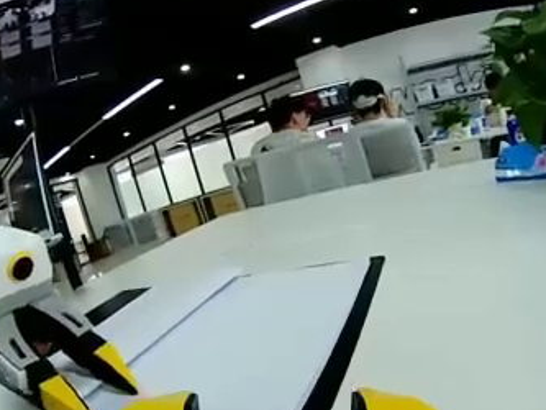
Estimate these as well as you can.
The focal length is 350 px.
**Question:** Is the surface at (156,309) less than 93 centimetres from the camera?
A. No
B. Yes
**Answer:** B

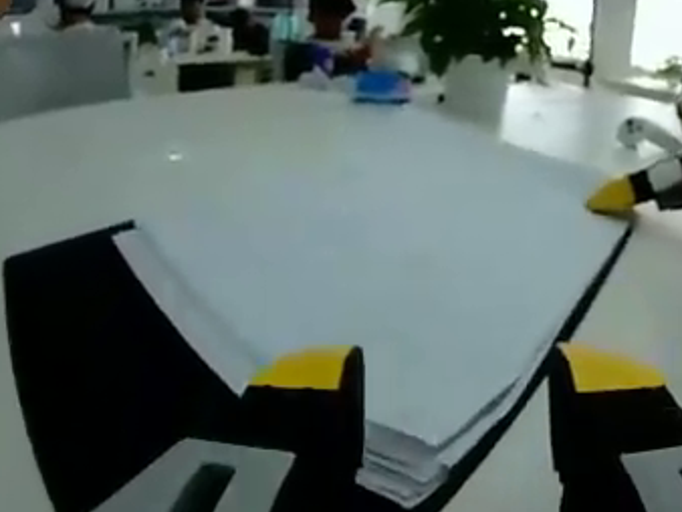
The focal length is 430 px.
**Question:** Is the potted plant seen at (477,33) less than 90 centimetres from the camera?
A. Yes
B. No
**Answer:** A

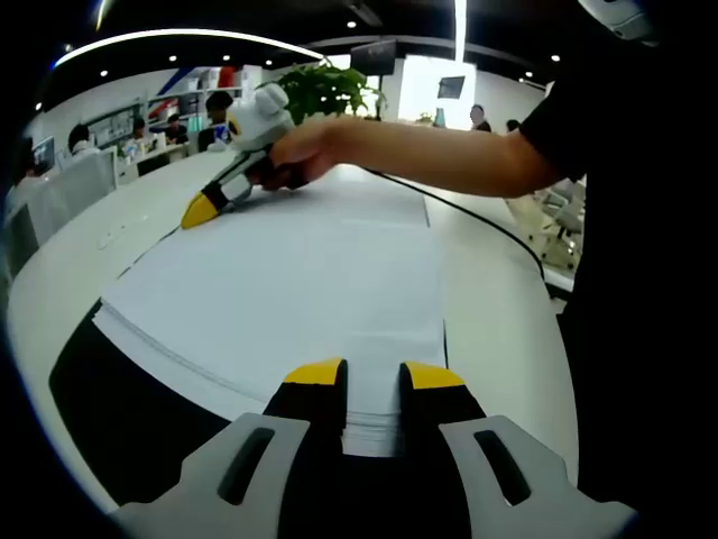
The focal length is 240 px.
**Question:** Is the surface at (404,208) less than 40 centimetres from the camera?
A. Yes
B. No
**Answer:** A

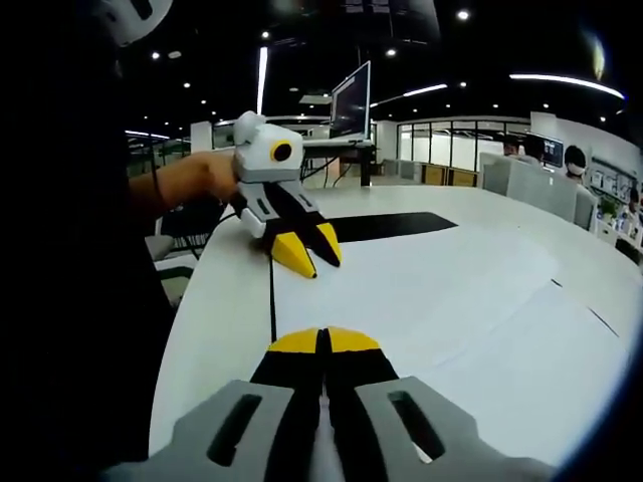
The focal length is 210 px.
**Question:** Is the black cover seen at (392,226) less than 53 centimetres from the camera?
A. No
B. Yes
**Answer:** B

